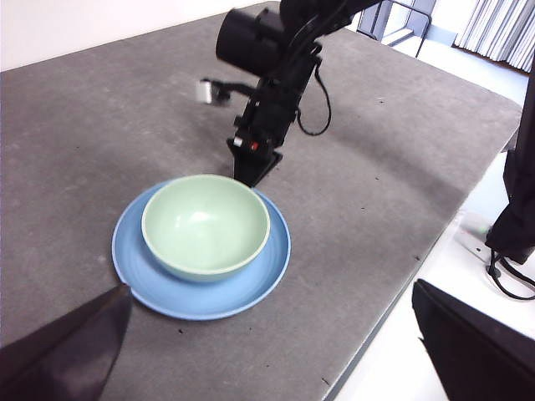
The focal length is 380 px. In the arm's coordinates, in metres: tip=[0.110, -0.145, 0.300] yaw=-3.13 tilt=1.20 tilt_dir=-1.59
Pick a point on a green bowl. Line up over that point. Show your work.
Green bowl: at (205, 223)
Spot straight below the gripper: below the image
Offset right in the image ≈ -0.069 m
Offset up in the image ≈ 0.273 m
Image right, in the arm's axes = (cos(yaw), sin(yaw)) = (cos(-3.13), sin(-3.13)) = (-1.000, -0.012)
Image up, in the arm's axes = (-sin(yaw), cos(yaw)) = (0.012, -1.000)
Move = offset right × image right + offset up × image up = -0.069 × (-1.000, -0.012) + 0.273 × (0.012, -1.000) = (0.072, -0.272) m
Goal = tip + move = (0.110, -0.145) + (0.072, -0.272) = (0.182, -0.417) m
Length of the move = √(0.072² + (-0.272)²) = 0.281 m
Lined up before the move (within 0.02 m)? 0.281 ≥ 0.02, so no
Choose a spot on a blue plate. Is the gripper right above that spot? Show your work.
Blue plate: at (173, 296)
Spot straight below the gripper: below the image
Offset right in the image ≈ -0.091 m
Offset up in the image ≈ 0.172 m
Image right, in the arm's axes = (cos(yaw), sin(yaw)) = (cos(-3.13), sin(-3.13)) = (-1.000, -0.012)
Image up, in the arm's axes = (-sin(yaw), cos(yaw)) = (0.012, -1.000)
Move = offset right × image right + offset up × image up = -0.091 × (-1.000, -0.012) + 0.172 × (0.012, -1.000) = (0.093, -0.171) m
Goal = tip + move = (0.110, -0.145) + (0.093, -0.171) = (0.203, -0.316) m
Length of the move = √(0.093² + (-0.171)²) = 0.195 m
Lined up (within 0.02 m)? 0.195 ≥ 0.02, so no
